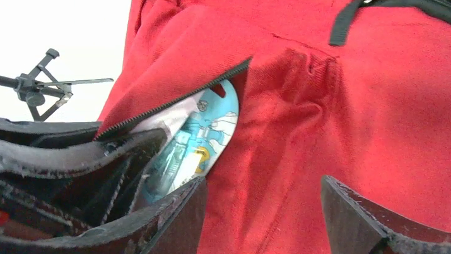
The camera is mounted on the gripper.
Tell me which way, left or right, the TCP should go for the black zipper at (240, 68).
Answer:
Left
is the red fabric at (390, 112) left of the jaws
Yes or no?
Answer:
No
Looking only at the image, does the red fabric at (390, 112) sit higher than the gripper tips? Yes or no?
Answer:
Yes
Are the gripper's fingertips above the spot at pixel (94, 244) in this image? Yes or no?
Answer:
Yes
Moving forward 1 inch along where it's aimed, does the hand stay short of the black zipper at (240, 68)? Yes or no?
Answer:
Yes
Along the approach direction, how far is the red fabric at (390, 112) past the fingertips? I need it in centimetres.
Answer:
Roughly 4.1 centimetres
